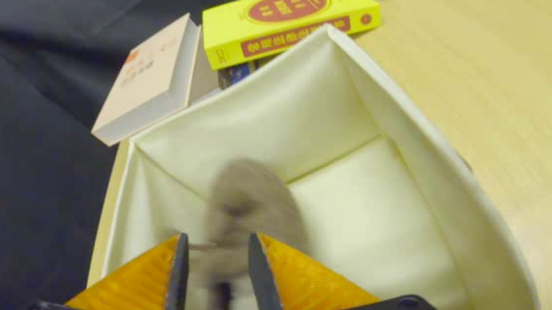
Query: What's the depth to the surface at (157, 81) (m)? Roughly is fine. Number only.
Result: 0.44
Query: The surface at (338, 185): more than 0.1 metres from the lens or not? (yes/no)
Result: Yes.
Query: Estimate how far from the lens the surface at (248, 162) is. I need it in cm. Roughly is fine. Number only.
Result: 28
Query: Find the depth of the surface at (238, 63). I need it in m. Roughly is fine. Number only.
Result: 0.47
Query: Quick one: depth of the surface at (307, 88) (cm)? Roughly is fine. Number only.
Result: 24
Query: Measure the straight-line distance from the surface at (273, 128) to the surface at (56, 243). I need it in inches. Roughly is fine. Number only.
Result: 34
